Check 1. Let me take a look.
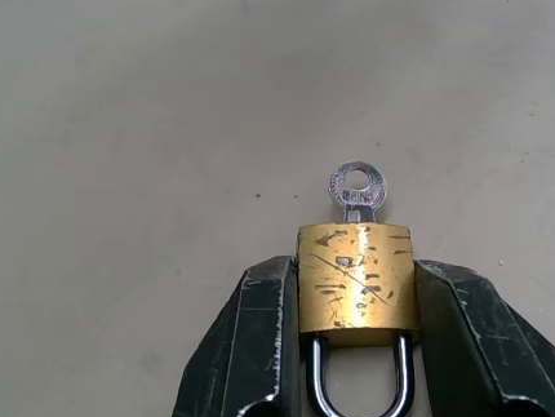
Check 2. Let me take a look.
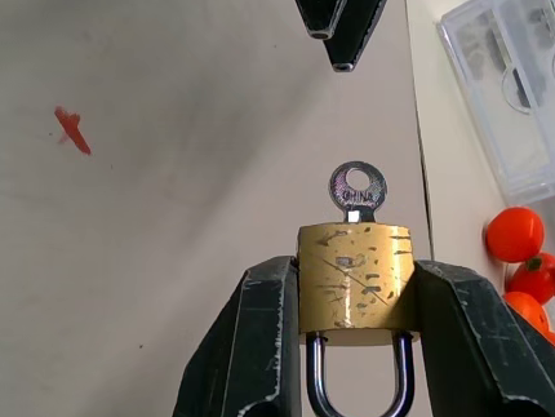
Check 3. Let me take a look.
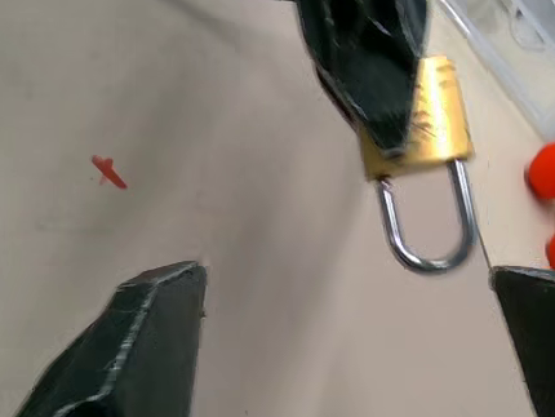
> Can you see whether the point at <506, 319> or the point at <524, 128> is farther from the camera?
It would be the point at <524, 128>.
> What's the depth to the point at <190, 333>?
9 cm from the camera.
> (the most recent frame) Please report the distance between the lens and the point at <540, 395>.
I'd estimate 8 cm.
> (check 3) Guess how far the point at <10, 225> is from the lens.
It's about 17 cm away.
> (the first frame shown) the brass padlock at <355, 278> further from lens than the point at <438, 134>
no
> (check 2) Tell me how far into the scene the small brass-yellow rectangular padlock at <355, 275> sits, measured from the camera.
10 cm.
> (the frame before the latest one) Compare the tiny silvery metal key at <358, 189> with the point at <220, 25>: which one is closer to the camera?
It's the tiny silvery metal key at <358, 189>.
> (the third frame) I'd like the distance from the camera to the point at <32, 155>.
Its depth is about 18 cm.
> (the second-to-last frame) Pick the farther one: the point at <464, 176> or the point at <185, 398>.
Probably the point at <464, 176>.
